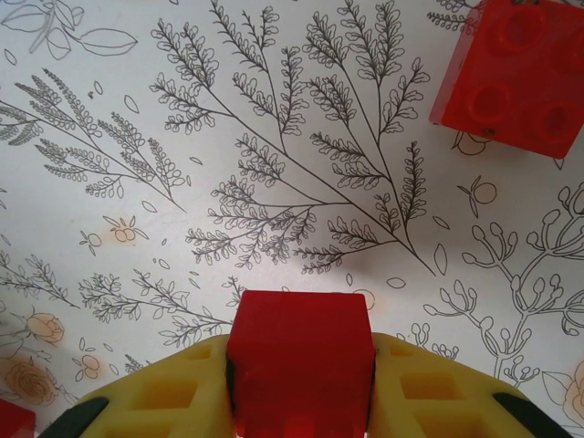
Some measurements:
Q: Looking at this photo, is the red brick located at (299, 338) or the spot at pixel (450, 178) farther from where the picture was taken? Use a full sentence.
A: Measured from the camera, the farther of the red brick located at (299, 338) and the spot at pixel (450, 178) is the spot at pixel (450, 178).
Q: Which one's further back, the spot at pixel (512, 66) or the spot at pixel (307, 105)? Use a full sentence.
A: Between the spot at pixel (512, 66) and the spot at pixel (307, 105), the more distant from the lens is the spot at pixel (307, 105).
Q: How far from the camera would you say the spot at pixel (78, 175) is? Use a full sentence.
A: From the viewpoint of this photo, the spot at pixel (78, 175) is 13.5 centimeters away.
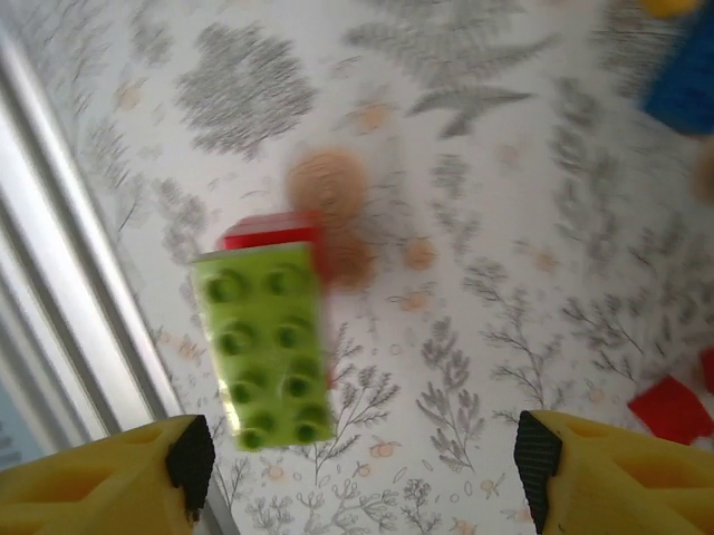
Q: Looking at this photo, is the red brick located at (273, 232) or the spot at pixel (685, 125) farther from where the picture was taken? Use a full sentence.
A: Measured from the camera, the farther of the red brick located at (273, 232) and the spot at pixel (685, 125) is the spot at pixel (685, 125).
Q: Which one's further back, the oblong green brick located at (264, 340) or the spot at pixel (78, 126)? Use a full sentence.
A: Between the oblong green brick located at (264, 340) and the spot at pixel (78, 126), the more distant from the lens is the spot at pixel (78, 126).
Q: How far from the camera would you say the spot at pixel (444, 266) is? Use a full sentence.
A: From the viewpoint of this photo, the spot at pixel (444, 266) is 23.4 centimeters away.
